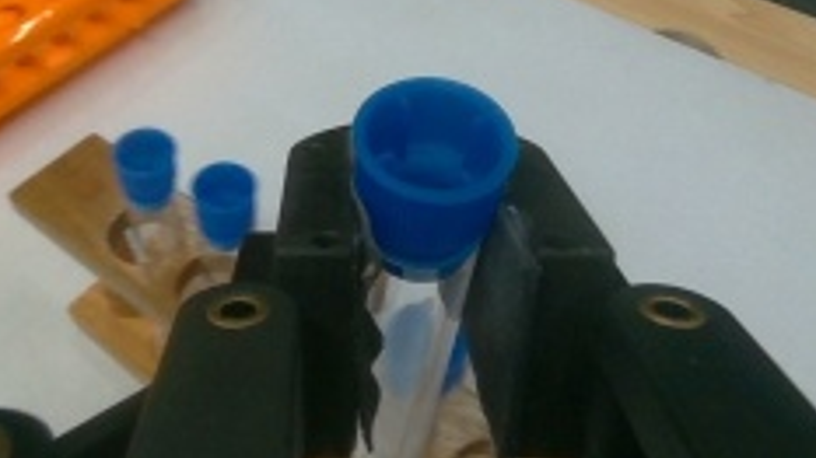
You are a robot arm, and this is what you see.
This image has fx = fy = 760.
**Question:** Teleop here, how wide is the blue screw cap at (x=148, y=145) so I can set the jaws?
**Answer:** 14 mm

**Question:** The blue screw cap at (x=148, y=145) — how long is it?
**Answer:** 20 mm

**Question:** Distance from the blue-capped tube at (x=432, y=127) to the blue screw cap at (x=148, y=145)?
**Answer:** 128 mm

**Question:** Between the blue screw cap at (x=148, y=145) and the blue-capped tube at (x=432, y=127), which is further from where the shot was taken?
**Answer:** the blue screw cap

